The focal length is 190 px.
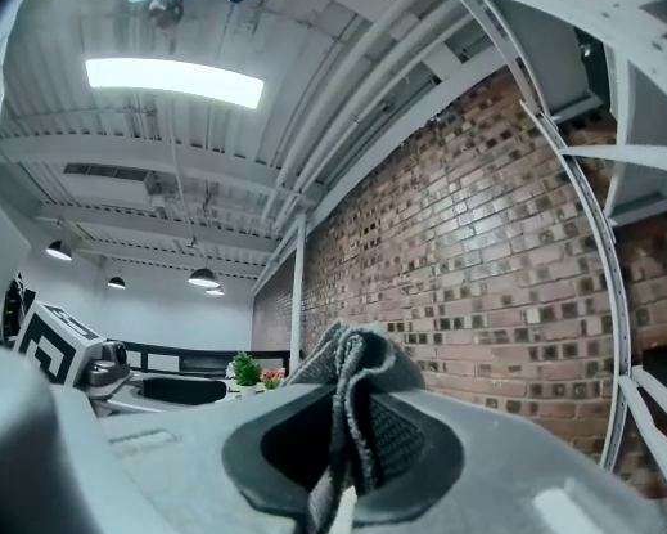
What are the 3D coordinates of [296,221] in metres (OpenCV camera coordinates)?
(-0.465, -0.560, 2.401)

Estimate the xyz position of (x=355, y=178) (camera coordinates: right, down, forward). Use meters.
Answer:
(0.178, -0.765, 1.600)

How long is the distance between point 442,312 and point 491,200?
0.500m

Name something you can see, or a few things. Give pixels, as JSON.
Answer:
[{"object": "cloth", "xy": [351, 381]}]

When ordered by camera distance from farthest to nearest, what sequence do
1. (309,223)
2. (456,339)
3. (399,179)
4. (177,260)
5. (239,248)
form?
(177,260), (239,248), (309,223), (399,179), (456,339)

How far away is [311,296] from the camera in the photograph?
6.628 ft

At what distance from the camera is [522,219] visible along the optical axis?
0.497 meters

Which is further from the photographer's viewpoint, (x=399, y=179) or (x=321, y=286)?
(x=321, y=286)

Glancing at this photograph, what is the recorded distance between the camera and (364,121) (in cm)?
161.3

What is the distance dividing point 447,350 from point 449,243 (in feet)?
1.489

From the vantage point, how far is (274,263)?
3.797 meters

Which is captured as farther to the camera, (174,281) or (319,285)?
(174,281)

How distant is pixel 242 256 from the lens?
439.2 centimetres

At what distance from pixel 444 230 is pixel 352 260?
0.734 meters

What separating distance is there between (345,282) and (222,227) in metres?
2.945

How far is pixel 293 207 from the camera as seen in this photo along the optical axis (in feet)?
7.283

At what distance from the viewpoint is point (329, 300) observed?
1.640 metres

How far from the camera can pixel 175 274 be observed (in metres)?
4.159
